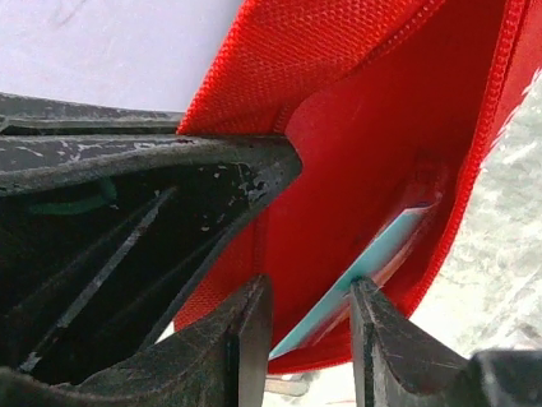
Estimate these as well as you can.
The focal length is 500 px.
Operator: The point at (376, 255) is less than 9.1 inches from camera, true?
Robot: yes
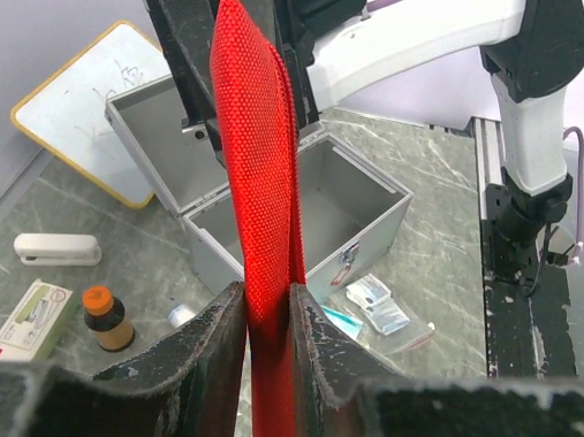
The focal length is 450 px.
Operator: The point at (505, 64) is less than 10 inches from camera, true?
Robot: no
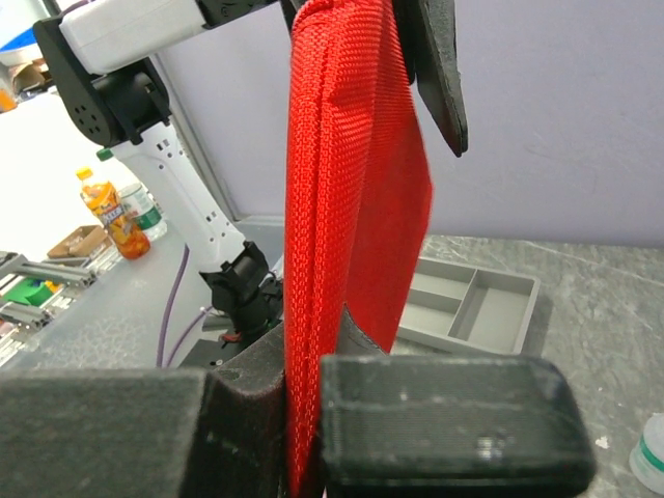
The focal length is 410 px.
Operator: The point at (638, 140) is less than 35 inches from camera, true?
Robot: yes
